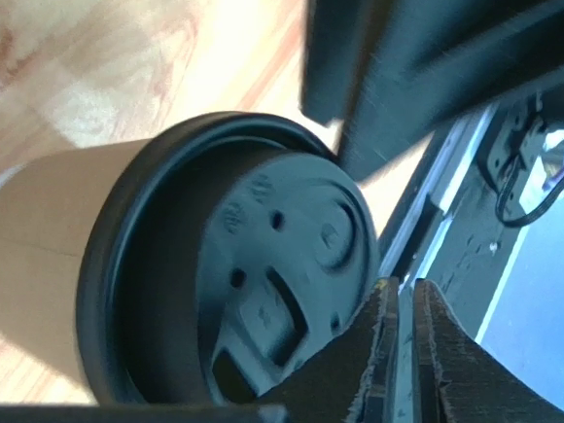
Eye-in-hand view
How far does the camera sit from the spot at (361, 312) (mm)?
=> 118
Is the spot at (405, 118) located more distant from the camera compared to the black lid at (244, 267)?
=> Yes.
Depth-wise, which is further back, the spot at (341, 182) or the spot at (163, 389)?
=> spot at (341, 182)
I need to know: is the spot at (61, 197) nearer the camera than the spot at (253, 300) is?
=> No.
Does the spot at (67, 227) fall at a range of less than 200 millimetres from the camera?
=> Yes.
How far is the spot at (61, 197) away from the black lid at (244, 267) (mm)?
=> 53
